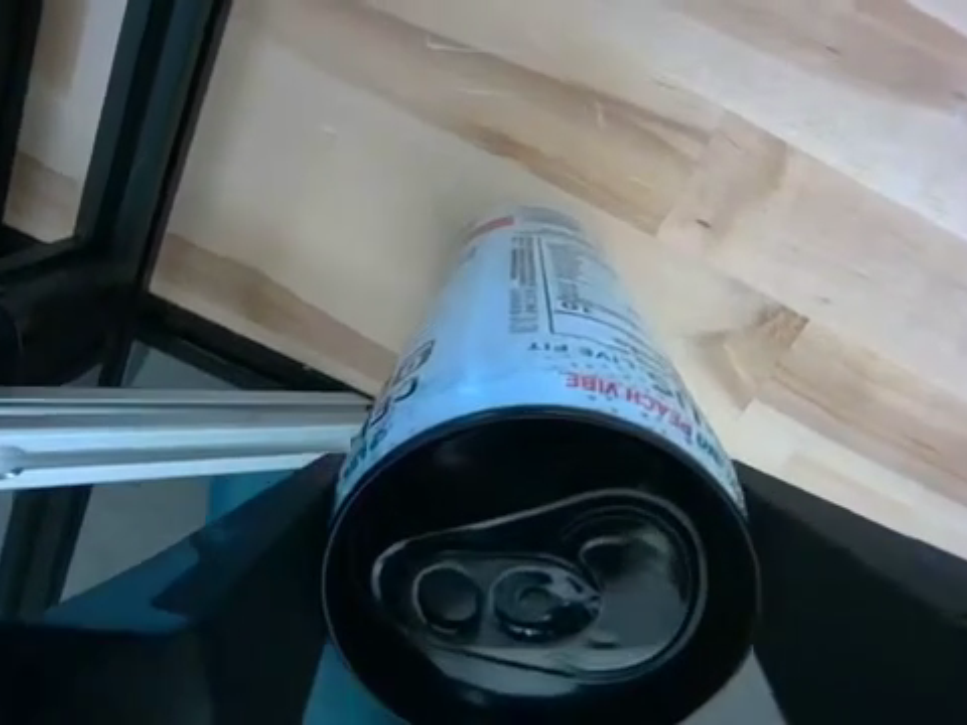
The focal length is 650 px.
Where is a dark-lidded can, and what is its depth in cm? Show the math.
Pixel: (540, 572)
Opposite edges: (346, 464), (733, 467)
Apparent size = sqrt((733 - 346)^2 + (467 - 464)^2) = 387 px
Actual size ≈ 4.9 cm
Depth = focal length * actual size / apparent size = 650 * 4.9 / 387 = 8.2 cm
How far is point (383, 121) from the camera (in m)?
0.21
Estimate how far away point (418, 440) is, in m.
0.08
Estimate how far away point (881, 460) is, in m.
0.24
